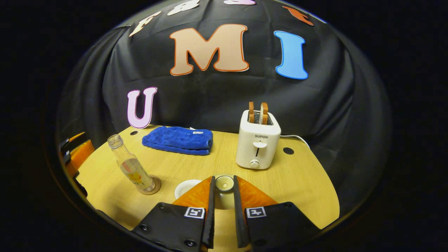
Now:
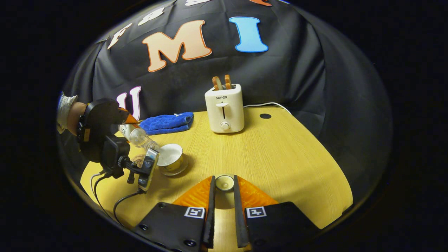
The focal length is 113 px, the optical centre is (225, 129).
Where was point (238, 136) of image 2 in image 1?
[264, 173]
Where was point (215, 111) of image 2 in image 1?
[249, 148]
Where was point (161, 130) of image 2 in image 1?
[176, 149]
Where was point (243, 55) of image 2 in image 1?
[281, 79]
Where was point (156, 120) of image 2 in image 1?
[170, 132]
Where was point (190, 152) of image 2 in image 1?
hidden
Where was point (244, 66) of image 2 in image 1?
[278, 92]
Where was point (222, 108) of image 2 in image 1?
[258, 148]
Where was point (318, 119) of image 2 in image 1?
[332, 154]
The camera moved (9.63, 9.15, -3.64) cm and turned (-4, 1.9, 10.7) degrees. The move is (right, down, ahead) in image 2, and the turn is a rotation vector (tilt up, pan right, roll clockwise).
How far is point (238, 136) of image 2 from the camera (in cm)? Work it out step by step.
Same point in image 1: (264, 173)
Lens distortion: too large to triangulate
Depth: about 38.1 cm
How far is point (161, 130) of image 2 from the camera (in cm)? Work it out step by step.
Same point in image 1: (176, 149)
Lens distortion: too large to triangulate
Depth: about 45.8 cm
